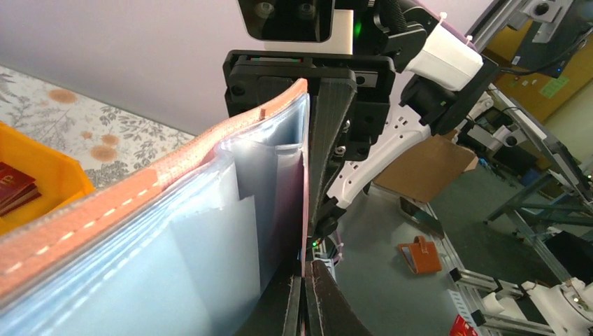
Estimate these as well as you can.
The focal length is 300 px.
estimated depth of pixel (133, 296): 5.6 centimeters.
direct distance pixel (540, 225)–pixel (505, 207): 33.7 centimeters.
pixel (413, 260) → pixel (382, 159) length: 35.9 centimeters.
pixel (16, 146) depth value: 41.4 centimeters.
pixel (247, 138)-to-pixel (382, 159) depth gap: 40.9 centimeters.
